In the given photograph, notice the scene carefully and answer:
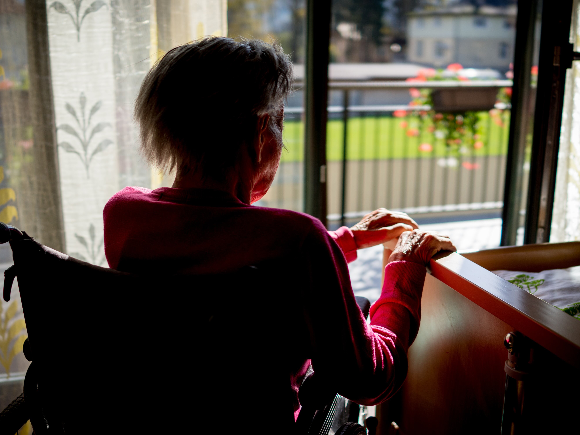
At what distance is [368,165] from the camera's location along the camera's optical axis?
4.31 metres

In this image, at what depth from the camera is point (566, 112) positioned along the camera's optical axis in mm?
2099

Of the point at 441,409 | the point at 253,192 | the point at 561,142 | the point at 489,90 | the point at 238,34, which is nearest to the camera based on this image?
the point at 253,192

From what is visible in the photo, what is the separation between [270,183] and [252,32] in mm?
1033

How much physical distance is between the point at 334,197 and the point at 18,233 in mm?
3398

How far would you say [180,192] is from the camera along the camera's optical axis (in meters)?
0.91

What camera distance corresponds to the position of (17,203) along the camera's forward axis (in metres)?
1.56

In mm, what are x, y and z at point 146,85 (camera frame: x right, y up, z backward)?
(-250, 231, -933)

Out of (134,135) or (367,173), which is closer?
(134,135)

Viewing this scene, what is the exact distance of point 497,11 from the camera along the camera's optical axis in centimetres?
397

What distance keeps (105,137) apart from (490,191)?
148 inches

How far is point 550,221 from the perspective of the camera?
1769 millimetres

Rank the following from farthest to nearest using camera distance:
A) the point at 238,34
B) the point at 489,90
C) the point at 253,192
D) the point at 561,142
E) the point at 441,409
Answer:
the point at 489,90
the point at 561,142
the point at 238,34
the point at 441,409
the point at 253,192

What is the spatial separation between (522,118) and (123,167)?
5.20 ft

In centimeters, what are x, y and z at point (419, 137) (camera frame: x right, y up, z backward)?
(105, 65, -436)

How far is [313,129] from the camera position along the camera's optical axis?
6.19ft

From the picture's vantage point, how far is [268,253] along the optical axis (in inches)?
30.8

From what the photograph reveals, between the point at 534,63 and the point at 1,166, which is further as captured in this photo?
the point at 534,63

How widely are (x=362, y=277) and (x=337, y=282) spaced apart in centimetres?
244

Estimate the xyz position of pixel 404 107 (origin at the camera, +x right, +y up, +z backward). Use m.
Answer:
(0.86, 0.82, -4.01)

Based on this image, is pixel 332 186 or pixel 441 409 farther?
pixel 332 186

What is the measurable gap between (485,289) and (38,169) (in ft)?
4.11

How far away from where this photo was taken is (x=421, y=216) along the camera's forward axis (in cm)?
441
